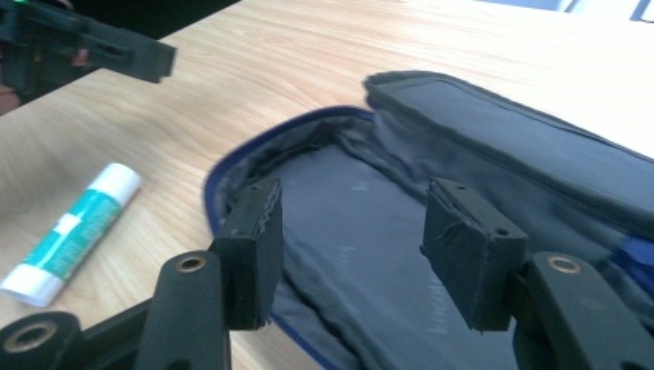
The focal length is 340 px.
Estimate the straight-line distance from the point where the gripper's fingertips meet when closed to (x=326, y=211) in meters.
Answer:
0.098

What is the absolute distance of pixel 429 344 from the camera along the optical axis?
15.9cm

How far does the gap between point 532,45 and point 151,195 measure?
377 millimetres

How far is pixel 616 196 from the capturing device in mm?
144

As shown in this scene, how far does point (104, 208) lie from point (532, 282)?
0.794 feet

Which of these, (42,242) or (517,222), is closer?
(517,222)

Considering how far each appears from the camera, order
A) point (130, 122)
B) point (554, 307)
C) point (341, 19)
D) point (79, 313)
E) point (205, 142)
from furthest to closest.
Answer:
point (341, 19) > point (130, 122) > point (205, 142) > point (79, 313) > point (554, 307)

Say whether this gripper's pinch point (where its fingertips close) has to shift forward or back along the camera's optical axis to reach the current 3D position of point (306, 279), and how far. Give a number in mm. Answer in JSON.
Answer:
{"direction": "forward", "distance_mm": 64}

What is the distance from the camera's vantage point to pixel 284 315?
0.527ft

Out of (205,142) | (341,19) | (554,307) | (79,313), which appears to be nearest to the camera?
(554,307)

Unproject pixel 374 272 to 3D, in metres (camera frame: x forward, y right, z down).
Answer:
(0.188, 0.027, 0.049)

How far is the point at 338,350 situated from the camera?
5.92 inches

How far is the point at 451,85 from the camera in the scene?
0.891ft

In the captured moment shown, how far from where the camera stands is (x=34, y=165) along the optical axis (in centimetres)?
29.1

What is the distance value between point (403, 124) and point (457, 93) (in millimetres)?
73

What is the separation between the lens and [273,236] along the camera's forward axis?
0.271 ft

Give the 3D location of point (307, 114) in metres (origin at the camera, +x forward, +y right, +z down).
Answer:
(0.226, -0.013, -0.047)

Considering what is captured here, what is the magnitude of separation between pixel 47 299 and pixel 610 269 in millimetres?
287

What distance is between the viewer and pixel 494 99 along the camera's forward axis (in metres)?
0.263

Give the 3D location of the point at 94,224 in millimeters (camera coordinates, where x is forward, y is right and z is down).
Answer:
(212, -148, 25)

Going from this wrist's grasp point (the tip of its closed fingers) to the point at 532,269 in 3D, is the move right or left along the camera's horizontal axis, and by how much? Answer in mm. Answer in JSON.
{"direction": "right", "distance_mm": 31}

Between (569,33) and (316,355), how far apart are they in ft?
1.296

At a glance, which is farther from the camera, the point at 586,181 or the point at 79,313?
the point at 79,313

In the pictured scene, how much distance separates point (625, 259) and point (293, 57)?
33.1cm

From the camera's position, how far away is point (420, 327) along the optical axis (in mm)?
165

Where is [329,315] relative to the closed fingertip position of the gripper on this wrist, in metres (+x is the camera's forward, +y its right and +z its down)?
(0.049, -0.007, 0.056)

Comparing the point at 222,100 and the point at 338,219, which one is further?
the point at 222,100
